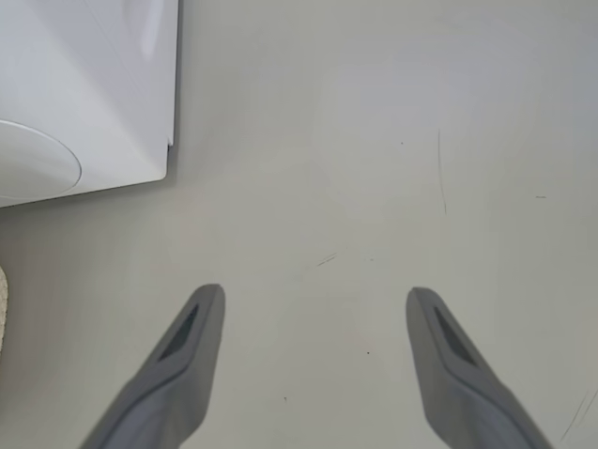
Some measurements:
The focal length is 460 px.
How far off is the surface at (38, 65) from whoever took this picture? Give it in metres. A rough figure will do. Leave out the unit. 0.29
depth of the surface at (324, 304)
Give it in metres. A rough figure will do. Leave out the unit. 0.35
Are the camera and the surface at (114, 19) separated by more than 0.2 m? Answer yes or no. yes
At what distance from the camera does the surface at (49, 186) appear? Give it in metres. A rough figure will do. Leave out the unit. 0.40
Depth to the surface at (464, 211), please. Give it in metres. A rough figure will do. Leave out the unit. 0.37
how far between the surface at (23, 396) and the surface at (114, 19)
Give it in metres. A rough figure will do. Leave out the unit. 0.30
